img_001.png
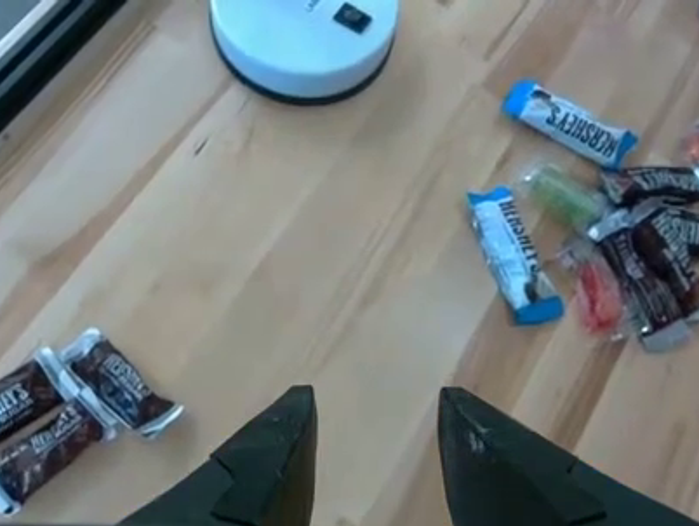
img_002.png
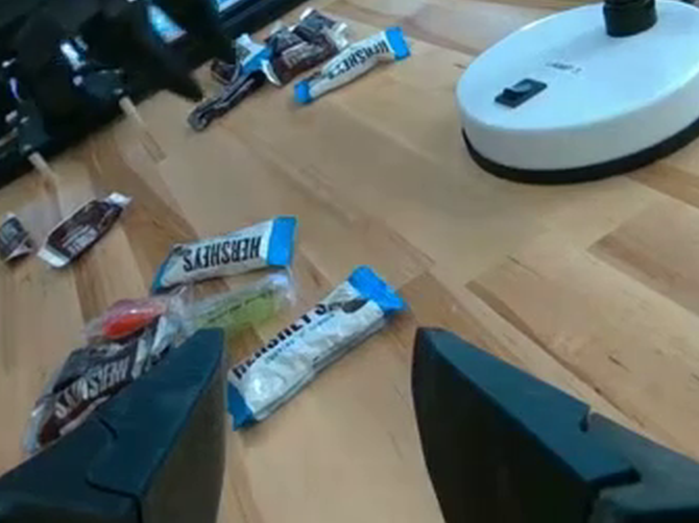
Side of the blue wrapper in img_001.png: right.
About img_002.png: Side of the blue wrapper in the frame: left.
